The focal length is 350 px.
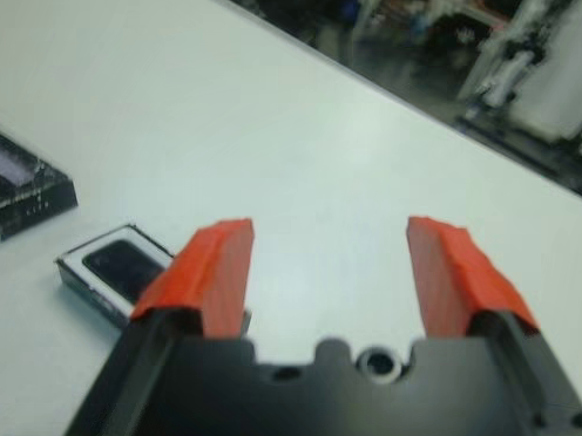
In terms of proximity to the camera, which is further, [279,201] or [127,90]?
[127,90]

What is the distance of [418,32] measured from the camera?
3471 mm

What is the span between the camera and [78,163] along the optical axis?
0.30 metres

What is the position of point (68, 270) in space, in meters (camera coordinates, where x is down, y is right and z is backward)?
(0.029, -0.121, -0.203)

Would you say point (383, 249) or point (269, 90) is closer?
point (383, 249)

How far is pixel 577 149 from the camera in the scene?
2524mm

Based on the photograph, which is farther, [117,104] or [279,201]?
[117,104]

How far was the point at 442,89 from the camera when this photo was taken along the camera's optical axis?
3.10 m

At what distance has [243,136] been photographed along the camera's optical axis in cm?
39.8

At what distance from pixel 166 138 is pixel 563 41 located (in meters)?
3.35

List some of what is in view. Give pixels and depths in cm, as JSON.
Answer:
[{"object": "box", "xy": [79, 274], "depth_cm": 20.1}, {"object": "lid", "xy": [5, 183], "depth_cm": 23.5}]

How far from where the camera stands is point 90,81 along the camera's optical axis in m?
0.41

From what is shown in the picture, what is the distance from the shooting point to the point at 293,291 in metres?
0.25

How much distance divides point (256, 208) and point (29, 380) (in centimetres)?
18.9

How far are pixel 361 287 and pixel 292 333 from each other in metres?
0.07

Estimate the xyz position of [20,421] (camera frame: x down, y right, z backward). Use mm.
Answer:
(92, -122, -159)

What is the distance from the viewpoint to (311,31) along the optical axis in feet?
8.64

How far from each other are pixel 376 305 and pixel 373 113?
367mm
